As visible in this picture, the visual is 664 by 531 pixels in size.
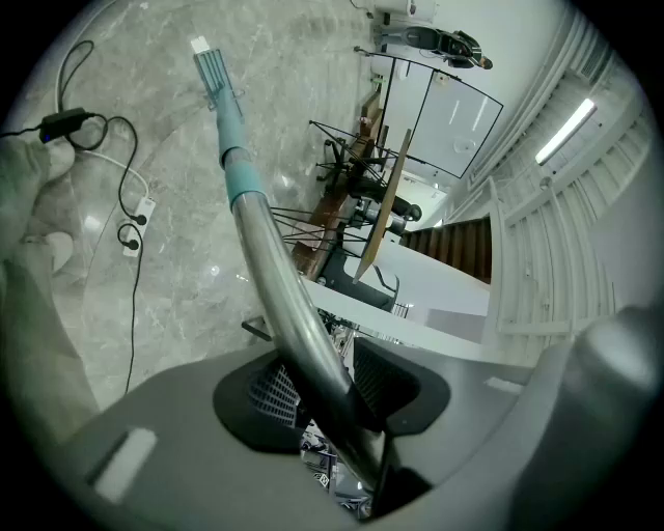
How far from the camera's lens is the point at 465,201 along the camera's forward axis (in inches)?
111.20

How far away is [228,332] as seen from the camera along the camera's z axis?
102.3 cm

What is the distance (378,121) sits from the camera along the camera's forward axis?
82.29 inches

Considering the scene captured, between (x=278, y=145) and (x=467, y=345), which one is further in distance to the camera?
(x=467, y=345)

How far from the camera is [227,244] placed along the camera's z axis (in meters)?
0.770

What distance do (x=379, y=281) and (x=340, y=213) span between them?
3.317 feet

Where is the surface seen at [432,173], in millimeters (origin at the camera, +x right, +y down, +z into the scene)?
(2365, -2183, 3074)

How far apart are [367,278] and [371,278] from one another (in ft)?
0.184

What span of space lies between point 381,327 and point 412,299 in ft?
3.841

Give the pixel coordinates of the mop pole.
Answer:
[272,281]

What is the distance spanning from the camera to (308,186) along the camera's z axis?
55.39 inches

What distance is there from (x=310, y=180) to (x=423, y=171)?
3273mm

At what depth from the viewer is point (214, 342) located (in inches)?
34.56

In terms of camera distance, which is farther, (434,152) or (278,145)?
(434,152)

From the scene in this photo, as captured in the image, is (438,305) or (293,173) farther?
(438,305)

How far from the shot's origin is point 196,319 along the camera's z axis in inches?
27.01

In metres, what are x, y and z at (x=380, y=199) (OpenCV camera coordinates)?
(0.482, -0.670, 1.507)

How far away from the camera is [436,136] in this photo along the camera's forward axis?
4.726ft
